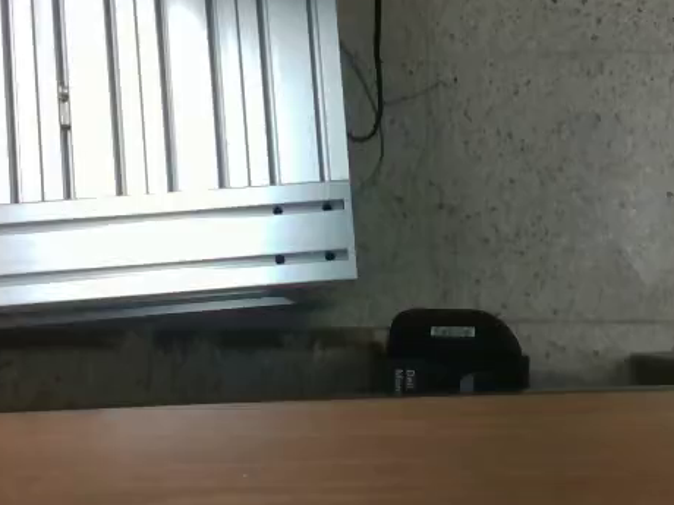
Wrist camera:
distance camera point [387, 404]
around 22.9 in
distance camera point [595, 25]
around 52.6 in
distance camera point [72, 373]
around 51.6 in
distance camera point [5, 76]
around 21.0 in
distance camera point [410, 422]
around 22.8 in
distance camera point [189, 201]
around 20.4 in
